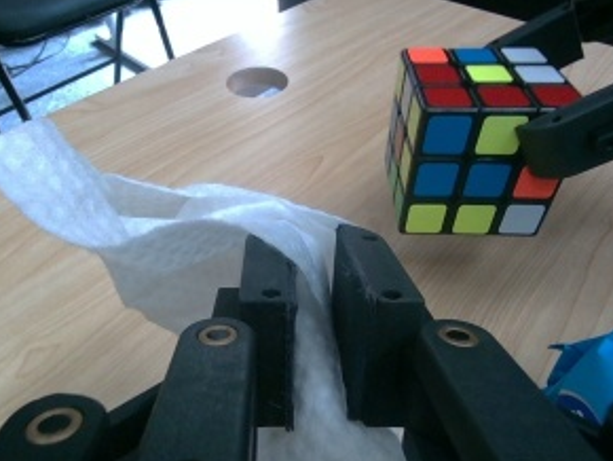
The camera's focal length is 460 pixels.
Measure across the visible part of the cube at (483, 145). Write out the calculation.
Physical size ≈ 7.3 cm
Edges: (483, 49), (483, 233)
Size in pixels = 233 - 49 = 184 px
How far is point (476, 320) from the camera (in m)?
0.213
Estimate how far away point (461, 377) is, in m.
0.061
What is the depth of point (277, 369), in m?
0.076
